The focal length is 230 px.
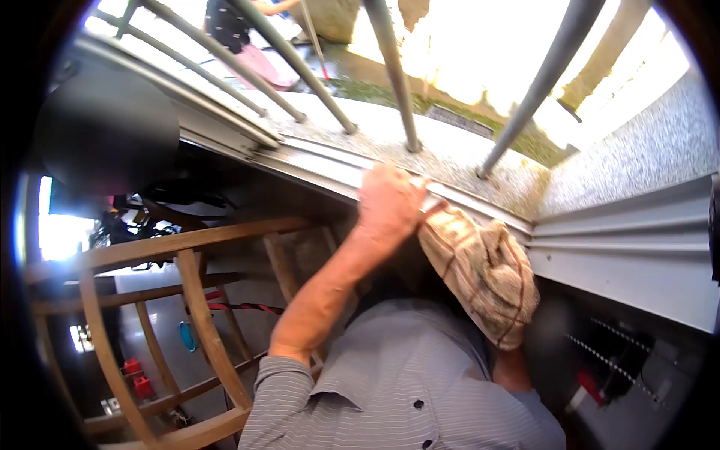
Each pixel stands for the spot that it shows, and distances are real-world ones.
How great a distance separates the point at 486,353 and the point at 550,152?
58.37 inches

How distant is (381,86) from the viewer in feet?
4.834

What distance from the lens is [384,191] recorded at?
313mm

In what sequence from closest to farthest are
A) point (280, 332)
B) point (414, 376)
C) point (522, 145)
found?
point (414, 376) < point (280, 332) < point (522, 145)

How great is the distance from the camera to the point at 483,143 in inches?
15.15

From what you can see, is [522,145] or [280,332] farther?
[522,145]

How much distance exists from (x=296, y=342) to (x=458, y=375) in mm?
224

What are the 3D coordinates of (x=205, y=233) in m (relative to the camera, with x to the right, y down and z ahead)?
(-0.439, 0.015, 0.482)

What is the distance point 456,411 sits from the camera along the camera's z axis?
173 mm

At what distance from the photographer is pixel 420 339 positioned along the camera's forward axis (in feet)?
1.019

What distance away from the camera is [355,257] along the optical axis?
300 mm

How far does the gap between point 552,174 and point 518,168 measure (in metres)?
0.076

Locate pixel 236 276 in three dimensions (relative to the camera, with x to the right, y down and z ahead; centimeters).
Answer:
(-109.5, 38.8, 157.7)

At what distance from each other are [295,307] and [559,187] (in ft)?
1.523

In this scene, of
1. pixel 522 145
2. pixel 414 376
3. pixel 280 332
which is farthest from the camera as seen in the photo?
pixel 522 145

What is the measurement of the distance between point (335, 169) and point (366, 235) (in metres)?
0.161

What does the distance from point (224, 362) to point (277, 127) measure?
58.3 cm

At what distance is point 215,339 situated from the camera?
15.53 inches

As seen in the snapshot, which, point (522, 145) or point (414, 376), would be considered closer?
point (414, 376)

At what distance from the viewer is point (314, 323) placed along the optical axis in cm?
29.0

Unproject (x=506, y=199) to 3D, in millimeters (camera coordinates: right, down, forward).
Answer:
(244, -53, 378)

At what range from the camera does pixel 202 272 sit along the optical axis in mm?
1208
